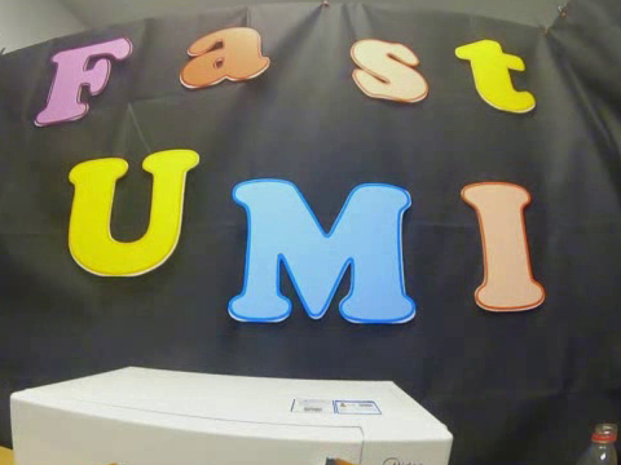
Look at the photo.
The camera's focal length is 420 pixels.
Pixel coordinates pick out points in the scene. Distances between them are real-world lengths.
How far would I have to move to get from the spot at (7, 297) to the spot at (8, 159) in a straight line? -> Best guess: 432 mm.
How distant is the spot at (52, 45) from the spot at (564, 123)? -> roughly 1465 mm
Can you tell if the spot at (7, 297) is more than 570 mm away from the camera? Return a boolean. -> true
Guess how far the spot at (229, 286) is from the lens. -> Close to 757 mm.
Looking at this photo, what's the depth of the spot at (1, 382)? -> 674 mm, roughly.
